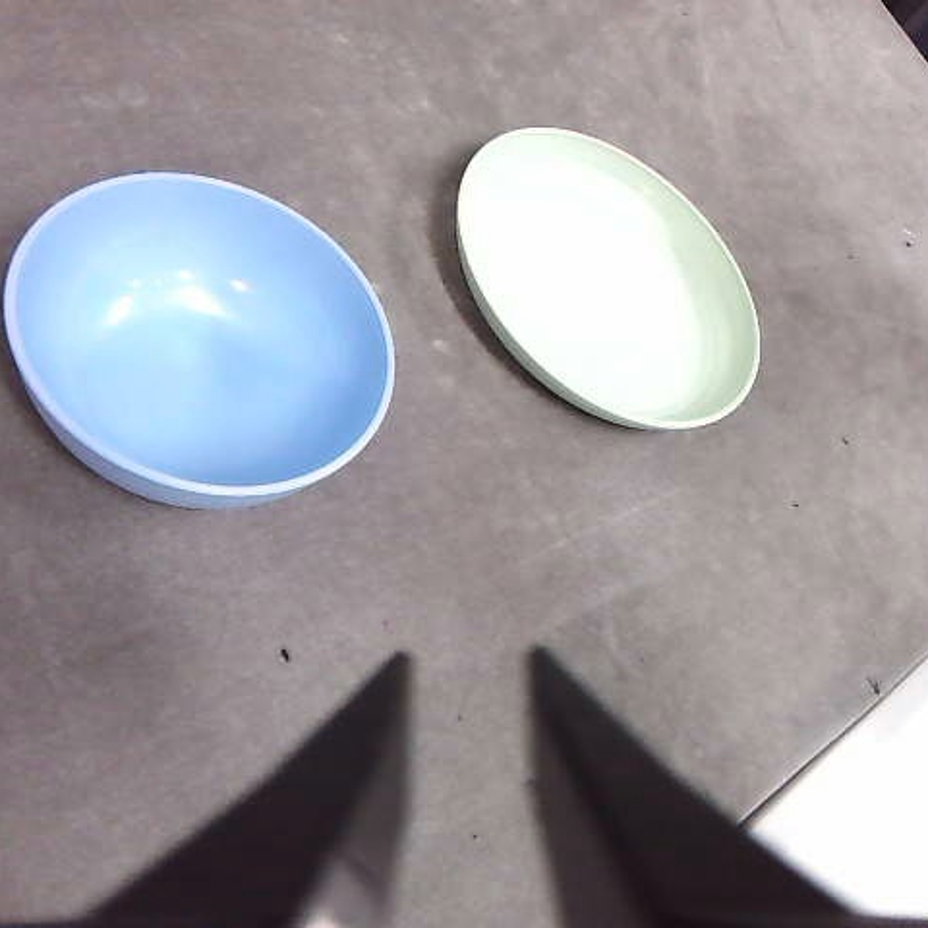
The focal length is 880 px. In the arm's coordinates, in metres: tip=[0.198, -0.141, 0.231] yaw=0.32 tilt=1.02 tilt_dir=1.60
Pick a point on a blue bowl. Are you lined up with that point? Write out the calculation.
Blue bowl: pixel (202, 347)
Spot straight below the gripper: (206, 897)
Error right in the image ≈ -0.039 m
Error up in the image ≈ 0.197 m
Image right, in the arm's axes = (cos(yaw), sin(yaw)) = (cos(0.32), sin(0.32)) = (0.949, 0.315)
Image up, in the arm's axes = (-sin(yaw), cos(yaw)) = (-0.315, 0.949)
Move = error right * image right + error up * image up = -0.039 * (0.949, 0.315) + 0.197 * (-0.315, 0.949) = (-0.099, 0.175) m
Goal = tip + move = (0.198, -0.141) + (-0.099, 0.175) = (0.099, 0.034) m
Length of the move = sqrt((-0.099)^2 + 0.175^2) = 0.201 m
Lined up (within 0.02 m)? 0.201 >= 0.02, so no
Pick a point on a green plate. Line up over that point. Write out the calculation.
Green plate: pixel (602, 279)
Spot straight below the gripper: (206, 897)
Error right in the image ≈ 0.170 m
Error up in the image ≈ 0.332 m
Image right, in the arm's axes = (cos(yaw), sin(yaw)) = (cos(0.32), sin(0.32)) = (0.949, 0.315)
Image up, in the arm's axes = (-sin(yaw), cos(yaw)) = (-0.315, 0.949)
Move = error right * image right + error up * image up = 0.170 * (0.949, 0.315) + 0.332 * (-0.315, 0.949) = (0.057, 0.369) m
Goal = tip + move = (0.198, -0.141) + (0.057, 0.369) = (0.255, 0.228) m
Length of the move = sqrt(0.057^2 + 0.369^2) = 0.373 m
Lined up to begin with (within 0.02 m)? 0.373 >= 0.02, so no
